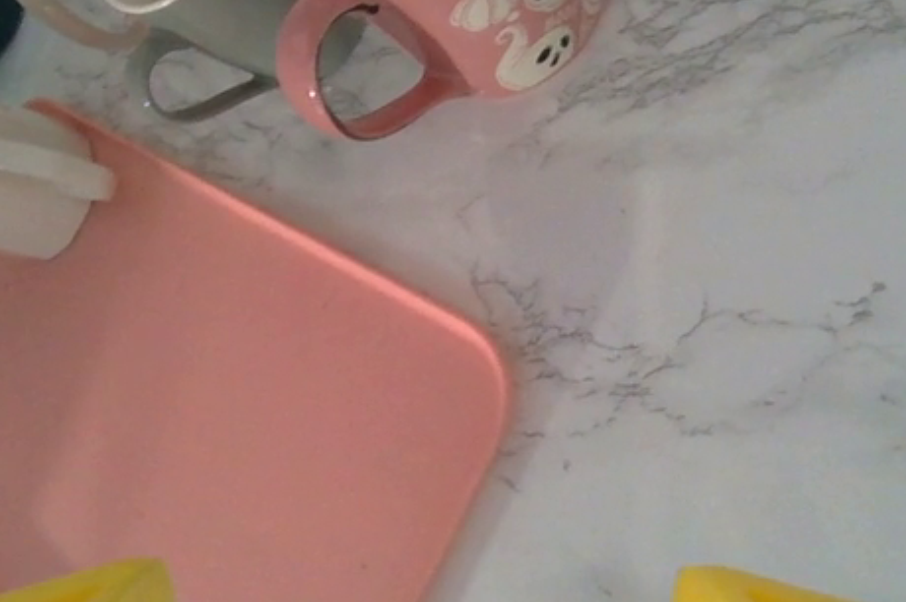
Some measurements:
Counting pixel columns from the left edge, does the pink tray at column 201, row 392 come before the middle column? yes
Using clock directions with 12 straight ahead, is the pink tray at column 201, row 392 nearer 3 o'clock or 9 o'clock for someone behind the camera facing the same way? 9 o'clock
